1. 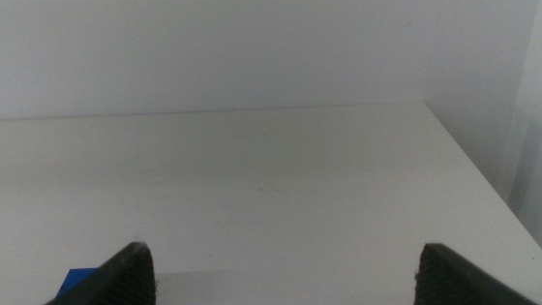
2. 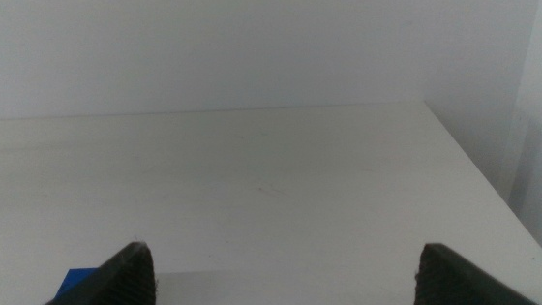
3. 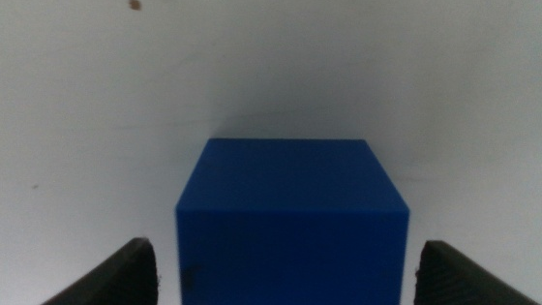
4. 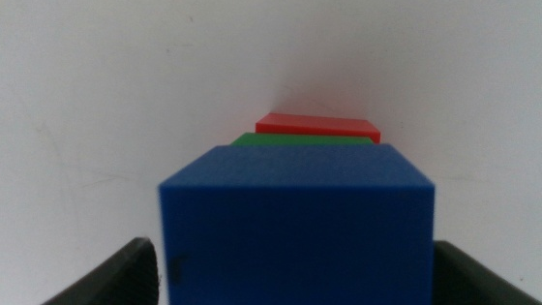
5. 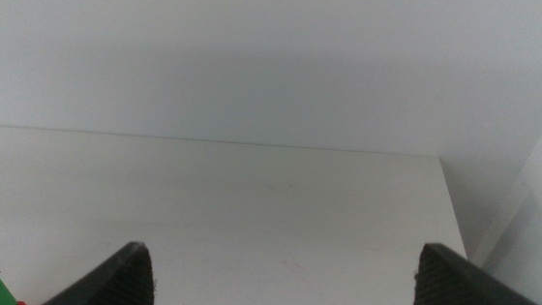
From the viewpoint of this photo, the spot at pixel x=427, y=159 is 0.711 m away.
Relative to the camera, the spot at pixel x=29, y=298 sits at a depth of 0.505 m.
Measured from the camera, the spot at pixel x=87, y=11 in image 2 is 0.594 m away.
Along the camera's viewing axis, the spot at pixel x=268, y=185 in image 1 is 0.480 m out.
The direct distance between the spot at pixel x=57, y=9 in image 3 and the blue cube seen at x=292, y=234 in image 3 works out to 0.105 m.
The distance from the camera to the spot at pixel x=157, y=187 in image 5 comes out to 0.652 m.
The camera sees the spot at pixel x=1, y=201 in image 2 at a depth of 0.466 m.
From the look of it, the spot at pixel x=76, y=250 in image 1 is 0.394 m from the camera.
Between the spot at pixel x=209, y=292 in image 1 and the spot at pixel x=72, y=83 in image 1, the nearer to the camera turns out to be the spot at pixel x=209, y=292 in image 1.
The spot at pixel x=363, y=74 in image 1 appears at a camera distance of 0.646 m.
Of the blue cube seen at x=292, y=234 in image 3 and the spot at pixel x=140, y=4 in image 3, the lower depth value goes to the blue cube seen at x=292, y=234 in image 3.
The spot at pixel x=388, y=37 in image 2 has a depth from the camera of 0.621 m.
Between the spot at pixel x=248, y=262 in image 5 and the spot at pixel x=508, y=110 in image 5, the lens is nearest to the spot at pixel x=248, y=262 in image 5.
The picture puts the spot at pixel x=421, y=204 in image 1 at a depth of 0.446 m.
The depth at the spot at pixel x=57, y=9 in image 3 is 0.141 m.
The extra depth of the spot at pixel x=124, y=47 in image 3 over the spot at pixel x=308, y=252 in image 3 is 0.037 m.
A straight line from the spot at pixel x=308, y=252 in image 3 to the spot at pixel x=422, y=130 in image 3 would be 0.073 m long.
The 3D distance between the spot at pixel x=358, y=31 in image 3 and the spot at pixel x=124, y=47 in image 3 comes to 0.077 m.
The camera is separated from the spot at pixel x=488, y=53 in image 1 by 0.636 m.
